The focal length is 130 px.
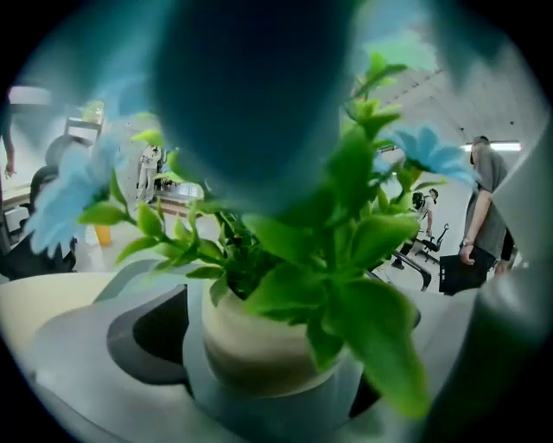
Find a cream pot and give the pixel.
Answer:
(258,342)

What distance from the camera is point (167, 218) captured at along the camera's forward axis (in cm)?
198.4

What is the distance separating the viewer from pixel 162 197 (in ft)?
8.353
